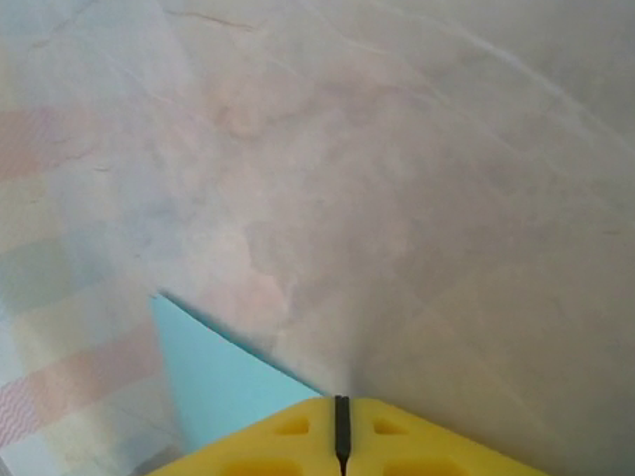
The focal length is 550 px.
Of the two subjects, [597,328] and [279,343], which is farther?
[279,343]

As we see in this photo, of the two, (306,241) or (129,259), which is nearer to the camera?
(306,241)

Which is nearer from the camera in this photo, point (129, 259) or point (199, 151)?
point (199, 151)

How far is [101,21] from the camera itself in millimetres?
123

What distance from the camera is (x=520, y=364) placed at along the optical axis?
0.070m

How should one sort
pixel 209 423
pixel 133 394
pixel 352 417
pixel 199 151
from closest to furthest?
pixel 352 417, pixel 199 151, pixel 209 423, pixel 133 394

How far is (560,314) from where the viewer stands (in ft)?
0.208

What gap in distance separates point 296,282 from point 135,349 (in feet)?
0.320

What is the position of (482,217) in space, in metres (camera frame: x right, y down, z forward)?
(0.020, -0.003, 0.067)

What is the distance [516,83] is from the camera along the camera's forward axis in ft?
0.191

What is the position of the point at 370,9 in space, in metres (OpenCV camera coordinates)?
(0.007, -0.029, 0.069)

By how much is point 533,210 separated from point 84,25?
115 millimetres

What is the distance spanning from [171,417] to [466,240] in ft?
0.435

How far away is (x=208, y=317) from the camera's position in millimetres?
131

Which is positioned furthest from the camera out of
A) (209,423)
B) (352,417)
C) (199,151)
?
(209,423)

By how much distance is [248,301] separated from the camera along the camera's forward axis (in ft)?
0.376

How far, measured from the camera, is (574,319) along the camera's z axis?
0.204 feet

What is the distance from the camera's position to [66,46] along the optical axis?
14.2 cm

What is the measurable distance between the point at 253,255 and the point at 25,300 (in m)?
0.211

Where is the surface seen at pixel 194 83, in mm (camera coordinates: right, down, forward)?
(-23, -29, 104)

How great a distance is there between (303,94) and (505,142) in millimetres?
34

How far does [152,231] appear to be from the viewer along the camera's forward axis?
13.9 cm

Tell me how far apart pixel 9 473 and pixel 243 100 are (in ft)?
2.094
